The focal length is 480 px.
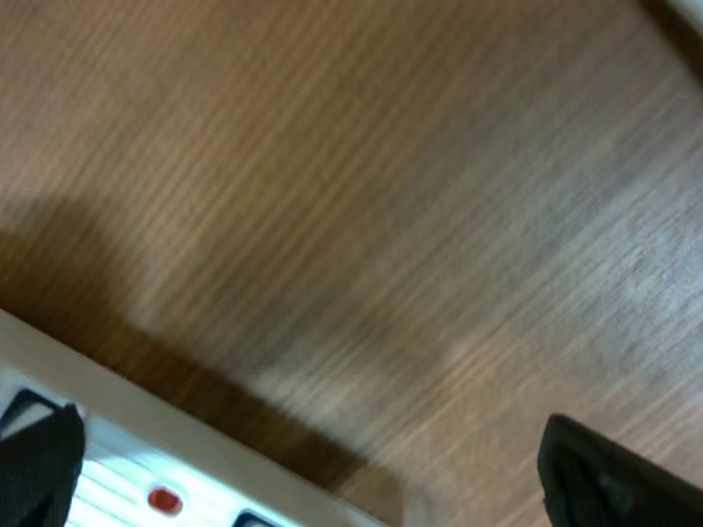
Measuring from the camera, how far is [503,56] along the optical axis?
105mm

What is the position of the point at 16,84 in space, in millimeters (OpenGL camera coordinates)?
(-74, 40, -98)

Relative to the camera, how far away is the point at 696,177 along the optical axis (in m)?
0.11

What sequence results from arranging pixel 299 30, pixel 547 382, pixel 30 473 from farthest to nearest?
1. pixel 547 382
2. pixel 299 30
3. pixel 30 473

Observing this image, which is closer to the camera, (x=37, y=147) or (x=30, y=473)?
(x=30, y=473)

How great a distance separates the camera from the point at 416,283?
11.4 centimetres

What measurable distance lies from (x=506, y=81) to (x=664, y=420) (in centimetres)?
9.3

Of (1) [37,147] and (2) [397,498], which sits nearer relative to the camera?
(1) [37,147]

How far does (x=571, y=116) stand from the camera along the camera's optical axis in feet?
0.36

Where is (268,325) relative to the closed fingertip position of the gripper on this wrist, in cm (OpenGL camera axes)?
(-1.2, 2.0, -1.9)

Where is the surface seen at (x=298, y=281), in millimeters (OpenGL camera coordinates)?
(-13, -4, -112)

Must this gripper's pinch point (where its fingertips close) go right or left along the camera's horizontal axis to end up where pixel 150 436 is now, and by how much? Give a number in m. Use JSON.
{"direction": "left", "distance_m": 0.037}

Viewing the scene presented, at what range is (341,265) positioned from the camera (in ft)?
0.37

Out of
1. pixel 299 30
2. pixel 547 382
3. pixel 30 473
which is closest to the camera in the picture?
pixel 30 473

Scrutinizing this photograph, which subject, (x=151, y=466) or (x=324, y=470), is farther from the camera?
(x=324, y=470)

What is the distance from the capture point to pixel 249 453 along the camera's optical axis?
11.9 cm

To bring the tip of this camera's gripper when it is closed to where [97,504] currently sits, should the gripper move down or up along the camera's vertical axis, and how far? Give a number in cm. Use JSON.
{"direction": "down", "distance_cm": 2.0}

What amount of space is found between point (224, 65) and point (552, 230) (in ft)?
0.27

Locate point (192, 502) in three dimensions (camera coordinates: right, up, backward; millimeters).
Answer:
(-36, -55, -106)

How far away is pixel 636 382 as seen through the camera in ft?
0.40

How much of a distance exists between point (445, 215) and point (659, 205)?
0.05m

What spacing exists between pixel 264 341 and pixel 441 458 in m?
0.06

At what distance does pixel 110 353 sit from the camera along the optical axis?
113mm

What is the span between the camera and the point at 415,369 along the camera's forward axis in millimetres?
119

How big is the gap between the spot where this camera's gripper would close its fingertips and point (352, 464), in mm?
34

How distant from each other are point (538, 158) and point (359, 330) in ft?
0.18

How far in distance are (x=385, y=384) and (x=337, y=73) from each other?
7.4 centimetres
